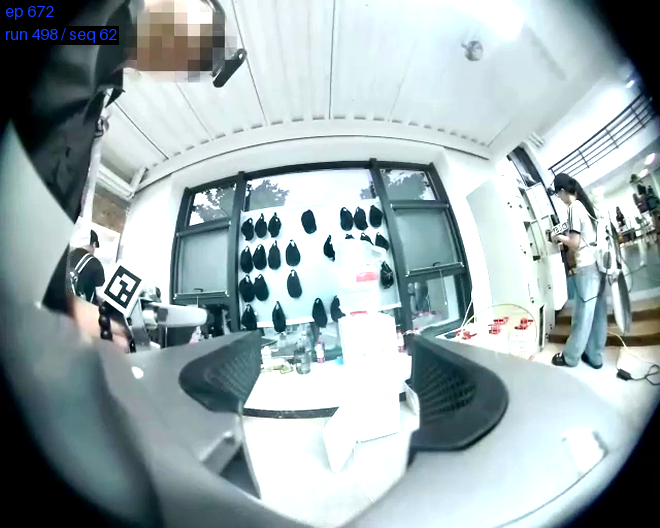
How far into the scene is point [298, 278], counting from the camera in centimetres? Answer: ~154 centimetres
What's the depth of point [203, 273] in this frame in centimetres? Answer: ~148 centimetres
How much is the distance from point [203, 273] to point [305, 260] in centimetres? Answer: ~120 centimetres
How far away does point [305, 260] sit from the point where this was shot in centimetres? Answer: ~160 centimetres
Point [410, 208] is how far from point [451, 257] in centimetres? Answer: ~78 centimetres
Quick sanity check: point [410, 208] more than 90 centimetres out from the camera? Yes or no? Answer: Yes
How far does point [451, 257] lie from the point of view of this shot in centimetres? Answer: ~166 centimetres
